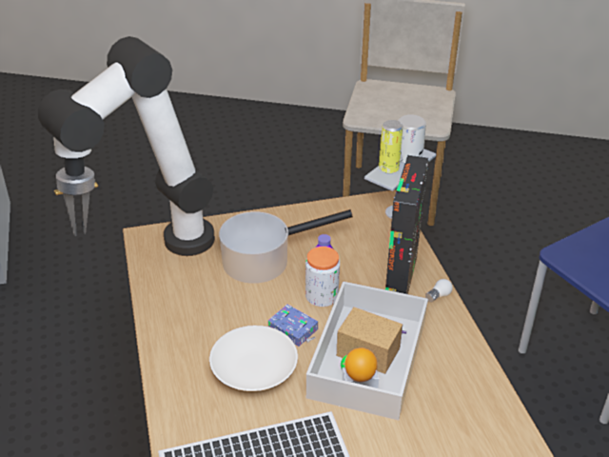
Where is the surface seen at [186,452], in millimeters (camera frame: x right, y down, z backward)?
(-232, 439, -1610)

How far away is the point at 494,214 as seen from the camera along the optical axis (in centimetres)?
366.1

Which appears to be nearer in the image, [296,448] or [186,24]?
[296,448]

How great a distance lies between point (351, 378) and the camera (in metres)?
1.691

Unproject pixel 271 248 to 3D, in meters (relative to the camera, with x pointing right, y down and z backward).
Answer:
(-0.085, 0.051, -2.131)

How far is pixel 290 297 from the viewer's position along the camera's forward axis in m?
1.989

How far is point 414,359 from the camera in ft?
5.945

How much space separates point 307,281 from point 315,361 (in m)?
0.252

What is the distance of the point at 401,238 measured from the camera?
183.9 cm

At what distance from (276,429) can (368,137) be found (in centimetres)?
268.0

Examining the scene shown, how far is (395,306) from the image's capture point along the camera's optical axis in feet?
6.277

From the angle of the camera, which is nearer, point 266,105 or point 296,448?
point 296,448

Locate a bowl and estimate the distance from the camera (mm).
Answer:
(253,358), 1826 mm

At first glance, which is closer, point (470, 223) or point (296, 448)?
point (296, 448)

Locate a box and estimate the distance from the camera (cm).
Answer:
(406,225), 181.3 cm

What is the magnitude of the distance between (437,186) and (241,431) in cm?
201.0

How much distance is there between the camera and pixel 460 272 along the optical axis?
10.988 ft

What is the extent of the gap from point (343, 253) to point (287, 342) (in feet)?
1.236

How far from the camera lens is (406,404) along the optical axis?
1.732m
